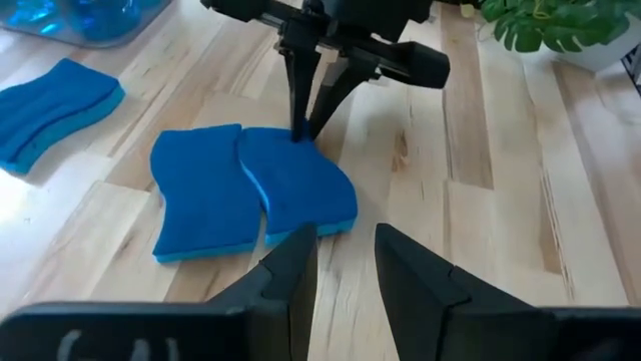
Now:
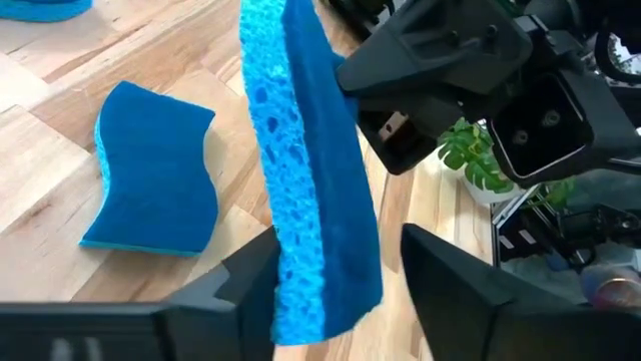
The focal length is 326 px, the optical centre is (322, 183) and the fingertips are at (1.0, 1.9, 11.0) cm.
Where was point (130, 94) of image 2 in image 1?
[169, 139]
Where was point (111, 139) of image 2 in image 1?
[162, 177]
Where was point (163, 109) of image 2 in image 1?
[197, 140]
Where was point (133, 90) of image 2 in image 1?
[171, 135]
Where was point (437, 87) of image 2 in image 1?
out of view
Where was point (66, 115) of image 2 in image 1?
[128, 173]
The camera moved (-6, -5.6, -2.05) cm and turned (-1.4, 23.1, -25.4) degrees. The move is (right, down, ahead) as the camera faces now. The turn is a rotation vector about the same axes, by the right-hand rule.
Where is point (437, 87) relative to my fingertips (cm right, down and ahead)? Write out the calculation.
Match in image 1: out of view, so can't triangulate
Depth by eye ≈ 16.0 cm
Right of the camera = (x - centre x) * depth / focal length = (437 - 322) * 16.0 / 326 = 5.6 cm
Down from the camera = (y - centre y) * depth / focal length = (87 - 183) * 16.0 / 326 = -4.7 cm
From the fingertips = (right, down, depth) - fingertips = (5.6, -4.7, 16.0) - (1.0, 1.9, 11.0) = (4.6, -6.6, 5.0) cm
Would closing now pinch that exact spot? no
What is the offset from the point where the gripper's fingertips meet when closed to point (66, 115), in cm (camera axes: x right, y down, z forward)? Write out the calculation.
Match in image 1: (128, 173)
Lens distortion: small
With the camera's turn undone = (128, 173) rotated by (1.4, -23.1, 25.4) degrees = (-79, 3)
Disparity in x = -79 - 66 = -145 px
Pixels from centre = -79 - 322 = -401 px
Depth = (focal length * move right - pixels from centre * move ahead) / disparity = (326 * (-6) - (-401) * (-2.05)) / (-145) = (-1956 - 822.05) / (-145) = -2778.05 / (-145) = 19.2 cm
Right of the camera ≈ -15.3 cm
Down from the camera ≈ -4.1 cm
From the fingertips = (right, down, depth) - fingertips = (-15.3, -4.1, 19.2) - (1.0, 1.9, 11.0) = (-16.3, -6.0, 8.2) cm
Would closing now pinch that exact spot? no
